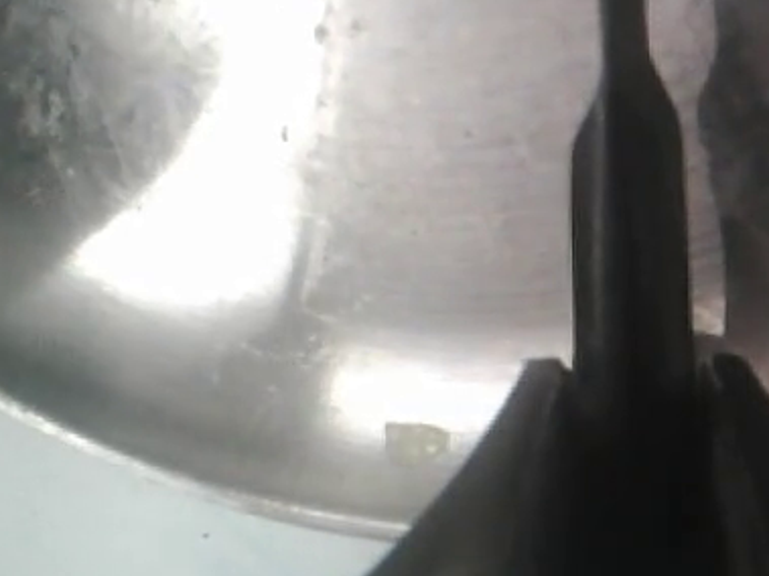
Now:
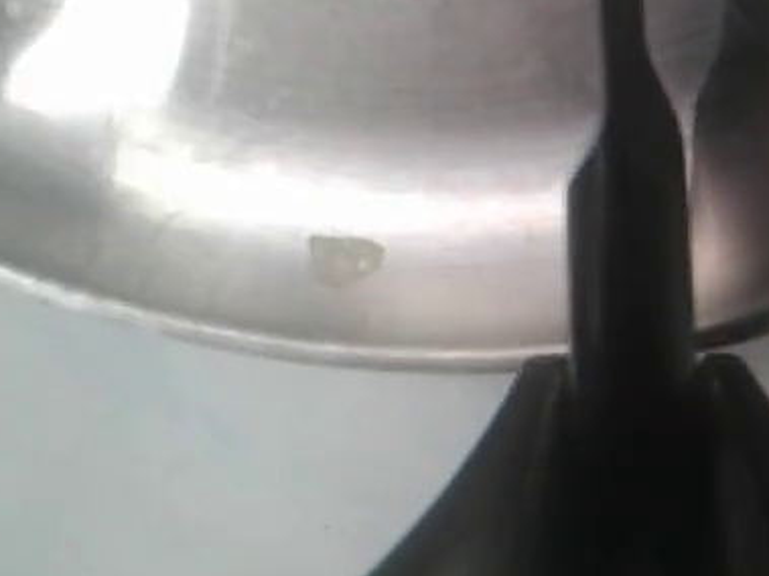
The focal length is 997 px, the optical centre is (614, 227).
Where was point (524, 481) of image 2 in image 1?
on the gripper
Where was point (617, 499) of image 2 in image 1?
on the gripper
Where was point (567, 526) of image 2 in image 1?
on the gripper
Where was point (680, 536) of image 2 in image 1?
on the gripper
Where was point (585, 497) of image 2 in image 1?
on the gripper
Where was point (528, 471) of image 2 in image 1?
on the gripper
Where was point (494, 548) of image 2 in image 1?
on the gripper
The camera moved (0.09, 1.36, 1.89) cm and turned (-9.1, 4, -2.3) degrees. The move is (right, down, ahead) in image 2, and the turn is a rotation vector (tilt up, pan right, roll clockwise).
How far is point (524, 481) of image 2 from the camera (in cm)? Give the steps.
In image 1: it moves with the camera, so can't triangulate
Depth by eye ≈ 8.7 cm
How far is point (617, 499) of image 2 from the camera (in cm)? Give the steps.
In image 1: it moves with the camera, so can't triangulate
Depth by eye ≈ 9.7 cm
